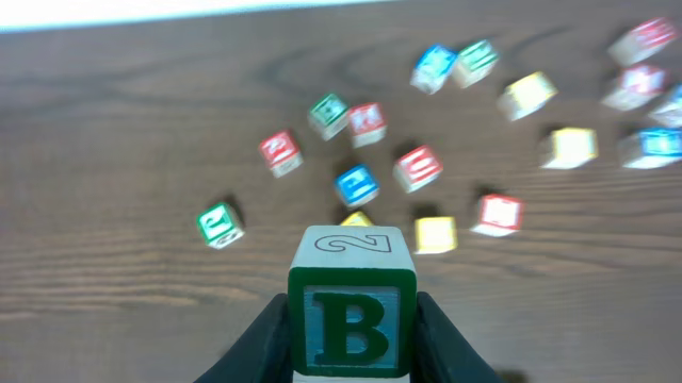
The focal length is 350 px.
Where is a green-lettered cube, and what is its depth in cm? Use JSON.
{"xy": [327, 115], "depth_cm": 35.6}
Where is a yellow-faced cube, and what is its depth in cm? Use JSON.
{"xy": [437, 232], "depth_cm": 31.6}
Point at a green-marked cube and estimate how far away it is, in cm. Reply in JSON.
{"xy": [352, 271], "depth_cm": 7.8}
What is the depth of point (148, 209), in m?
0.364
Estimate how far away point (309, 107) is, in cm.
39.1
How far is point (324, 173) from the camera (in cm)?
36.9
